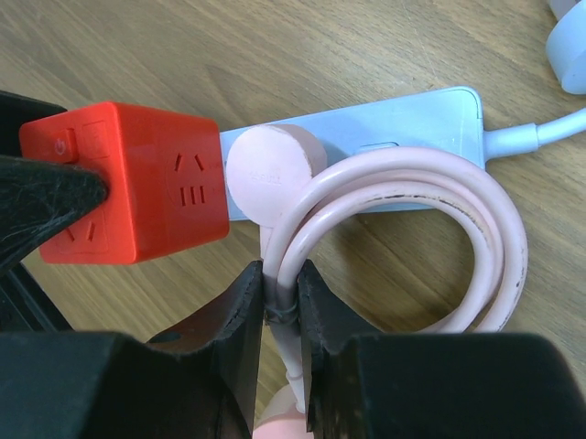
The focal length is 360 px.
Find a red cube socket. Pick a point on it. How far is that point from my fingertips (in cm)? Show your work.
Where the fingertips would meet: at (282, 268), depth ≈ 14.9 cm
Red cube socket: at (157, 157), depth ≈ 13.9 cm
Forward = object depth - fingertip depth = 13.9 - 14.9 = -1.0 cm
Right of the fingertips ≈ -4.7 cm
Down from the fingertips ≈ -4.4 cm
Straight-line distance = sqrt(forward^2 + right^2 + down^2) = sqrt((-1.0)^2 + (-4.7)^2 + (-4.4)^2) = 6.5 cm
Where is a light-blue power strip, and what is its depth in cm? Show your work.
Position in the image: (442, 119)
Edges: (291, 123), (482, 127)
Size in the image = sqrt((482 - 291)^2 + (127 - 123)^2) = 191 px
Real size ≈ 7.5 cm
Depth = focal length * real size / size in the image = 360 * 7.5 / 191 = 14.1 cm
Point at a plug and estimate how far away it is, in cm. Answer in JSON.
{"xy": [566, 41], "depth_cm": 11.4}
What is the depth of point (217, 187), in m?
0.171
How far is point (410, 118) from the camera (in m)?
0.135
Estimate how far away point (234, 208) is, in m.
0.177
